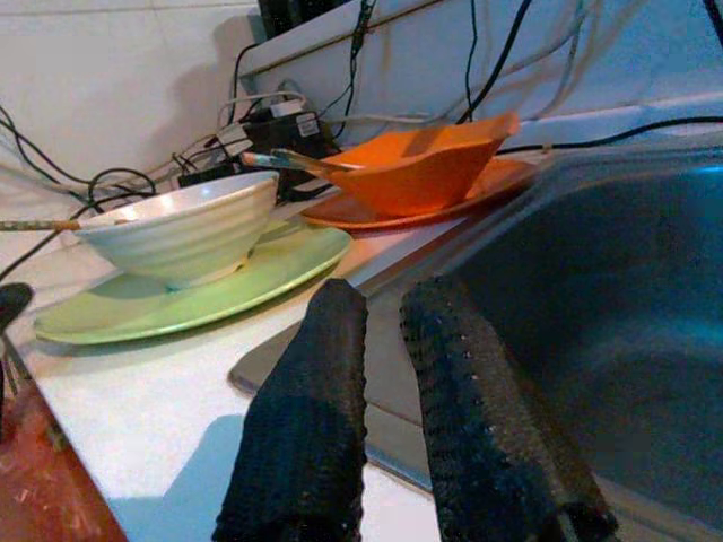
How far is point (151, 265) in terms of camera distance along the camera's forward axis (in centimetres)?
33.5

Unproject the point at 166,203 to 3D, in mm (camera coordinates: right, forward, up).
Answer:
(-175, 413, 58)

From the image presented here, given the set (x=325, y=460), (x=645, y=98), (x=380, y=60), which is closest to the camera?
(x=325, y=460)

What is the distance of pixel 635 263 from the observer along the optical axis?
0.40 metres

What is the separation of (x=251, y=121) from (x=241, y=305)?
54.3 centimetres

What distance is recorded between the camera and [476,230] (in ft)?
1.11

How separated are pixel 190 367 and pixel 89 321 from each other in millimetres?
129

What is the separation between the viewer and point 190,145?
812 mm

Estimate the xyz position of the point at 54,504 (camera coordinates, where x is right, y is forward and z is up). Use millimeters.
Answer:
(-251, 376, -195)

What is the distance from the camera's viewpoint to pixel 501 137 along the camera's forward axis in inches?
13.99

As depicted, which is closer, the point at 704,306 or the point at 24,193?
the point at 704,306

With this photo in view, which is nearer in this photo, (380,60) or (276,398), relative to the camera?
(276,398)

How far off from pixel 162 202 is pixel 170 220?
12.5cm

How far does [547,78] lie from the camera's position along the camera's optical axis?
504mm

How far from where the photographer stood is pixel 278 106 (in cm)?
72.2

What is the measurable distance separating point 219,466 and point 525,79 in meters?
0.52

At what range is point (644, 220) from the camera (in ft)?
1.27

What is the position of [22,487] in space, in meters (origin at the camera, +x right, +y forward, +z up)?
(-0.273, 0.371, -0.178)

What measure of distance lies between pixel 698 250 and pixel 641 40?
0.21m

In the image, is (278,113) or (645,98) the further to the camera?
(278,113)

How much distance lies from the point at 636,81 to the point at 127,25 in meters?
0.75

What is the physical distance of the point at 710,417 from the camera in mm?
342

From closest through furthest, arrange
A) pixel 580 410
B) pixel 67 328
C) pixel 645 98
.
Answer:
1. pixel 67 328
2. pixel 580 410
3. pixel 645 98
